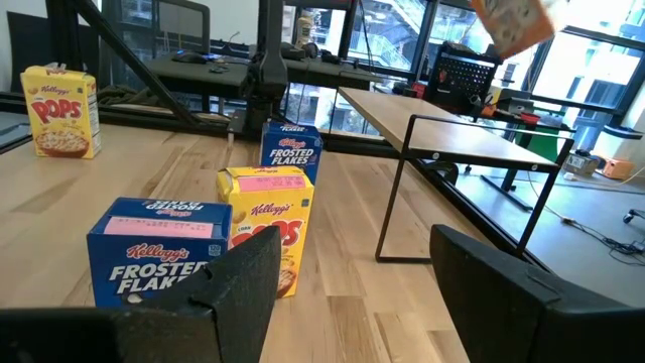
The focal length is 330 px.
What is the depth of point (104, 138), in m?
0.593
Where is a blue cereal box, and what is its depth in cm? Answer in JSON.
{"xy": [155, 237], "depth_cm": 17.8}
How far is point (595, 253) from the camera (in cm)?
245.3
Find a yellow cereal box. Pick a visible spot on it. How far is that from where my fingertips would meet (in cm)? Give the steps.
Where the fingertips would meet: at (360, 238), depth: about 10.9 cm
Yellow cereal box: at (58, 89), depth: about 46.0 cm
Ahead = object depth - fingertip depth = 46.0 - 10.9 = 35.1 cm
Right of the fingertips: about -39.5 cm
Down from the fingertips: about -15.1 cm
Distance = sqrt(ahead^2 + right^2 + down^2) = sqrt(35.1^2 + (-39.5)^2 + (-15.1)^2) = 55.0 cm
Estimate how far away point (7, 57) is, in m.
2.668
